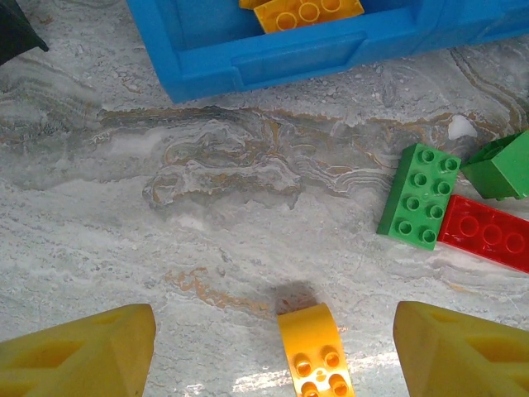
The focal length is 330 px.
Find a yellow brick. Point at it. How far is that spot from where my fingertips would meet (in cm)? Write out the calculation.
Where the fingertips would meet: at (273, 321), depth ≈ 9.3 cm
Yellow brick: at (313, 356), depth ≈ 17.5 cm
Ahead = object depth − fingertip depth = 17.5 − 9.3 = 8.2 cm
Right of the fingertips ≈ 2.3 cm
Down from the fingertips ≈ 5.0 cm
Distance = √(ahead² + right² + down²) = √(8.2² + 2.3² + 5.0²) = 9.9 cm
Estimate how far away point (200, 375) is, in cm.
21.0
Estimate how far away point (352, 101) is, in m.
0.23
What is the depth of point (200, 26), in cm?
22.2
